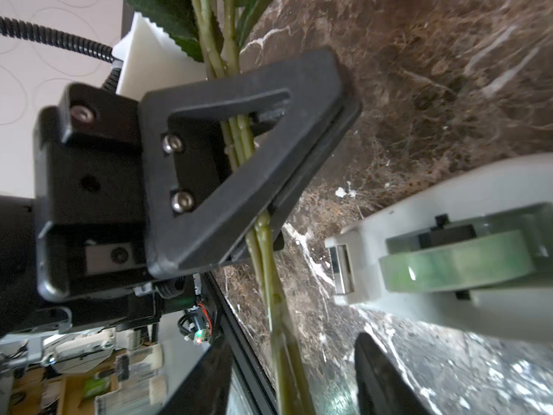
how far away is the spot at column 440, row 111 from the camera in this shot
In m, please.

0.133

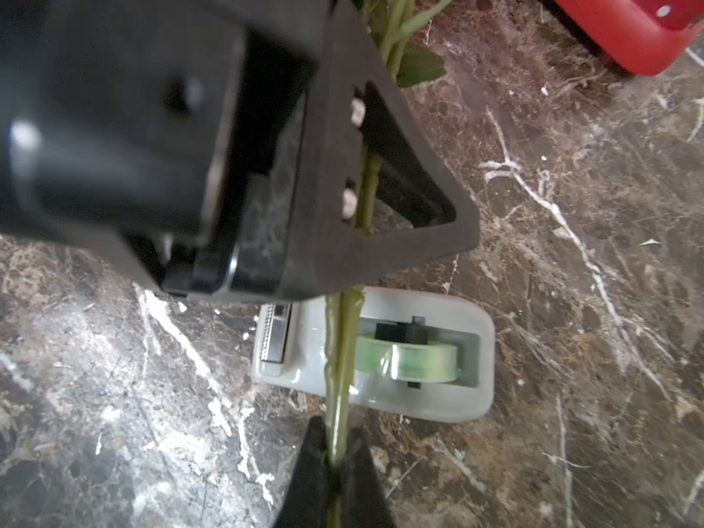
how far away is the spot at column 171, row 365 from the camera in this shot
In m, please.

0.157

